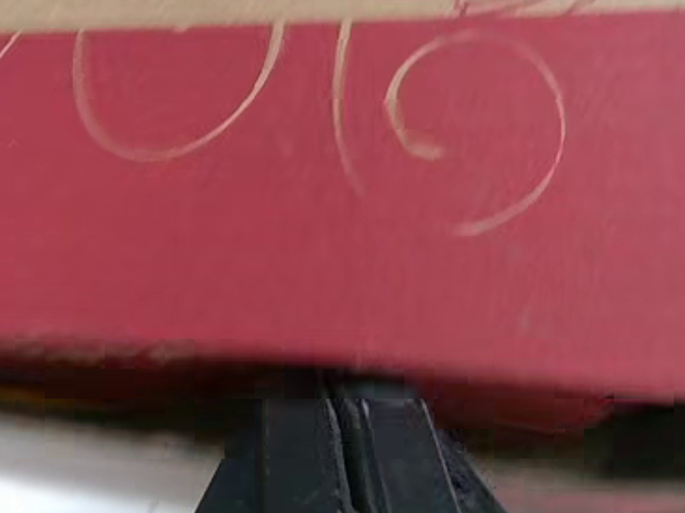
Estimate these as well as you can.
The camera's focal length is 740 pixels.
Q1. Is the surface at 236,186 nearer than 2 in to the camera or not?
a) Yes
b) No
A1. b

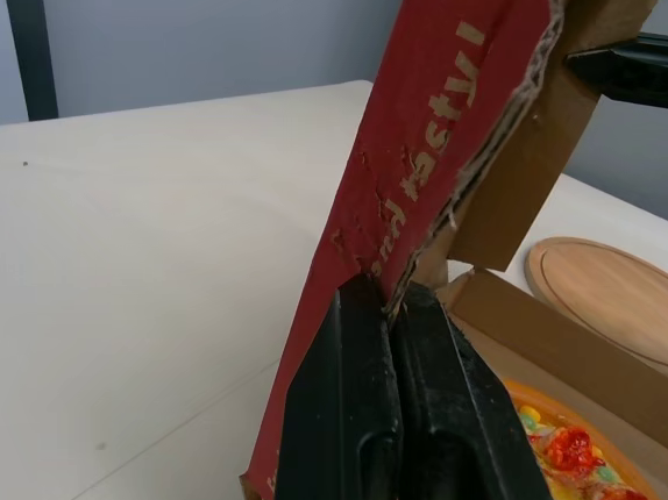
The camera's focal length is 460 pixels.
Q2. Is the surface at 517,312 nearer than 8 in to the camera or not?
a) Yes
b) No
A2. b

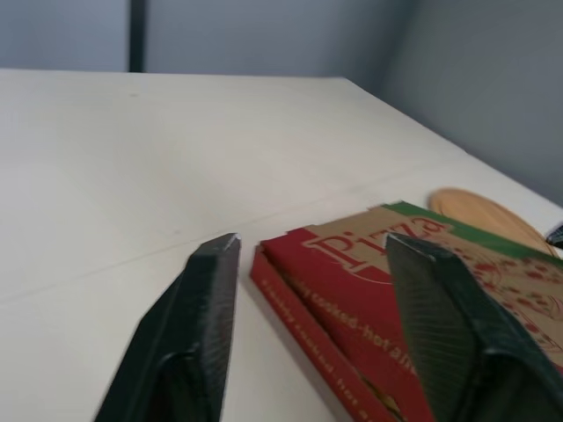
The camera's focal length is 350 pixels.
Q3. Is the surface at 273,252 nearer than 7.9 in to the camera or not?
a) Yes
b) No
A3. b

